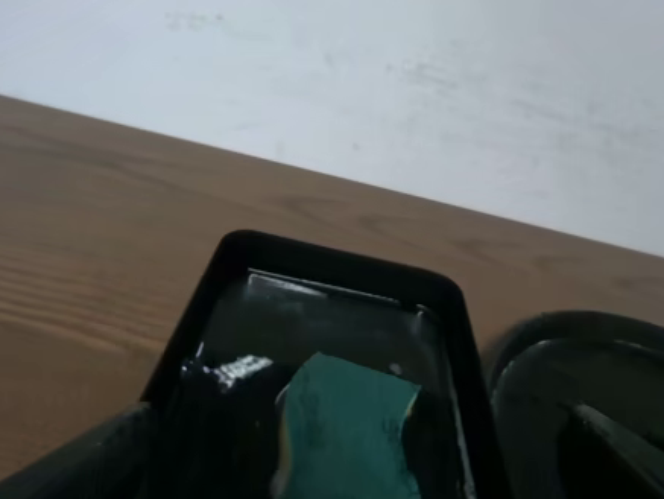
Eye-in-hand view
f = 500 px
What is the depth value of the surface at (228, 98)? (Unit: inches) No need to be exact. Maybe 22 in.
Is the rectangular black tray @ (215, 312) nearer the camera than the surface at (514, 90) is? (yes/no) Yes
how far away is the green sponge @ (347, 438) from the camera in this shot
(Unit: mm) 247 mm.
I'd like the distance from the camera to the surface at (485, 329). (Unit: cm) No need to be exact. 41 cm from the camera.
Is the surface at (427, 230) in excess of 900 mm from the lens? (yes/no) No
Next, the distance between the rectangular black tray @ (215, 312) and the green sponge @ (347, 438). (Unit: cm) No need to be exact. I'd say 13 cm.
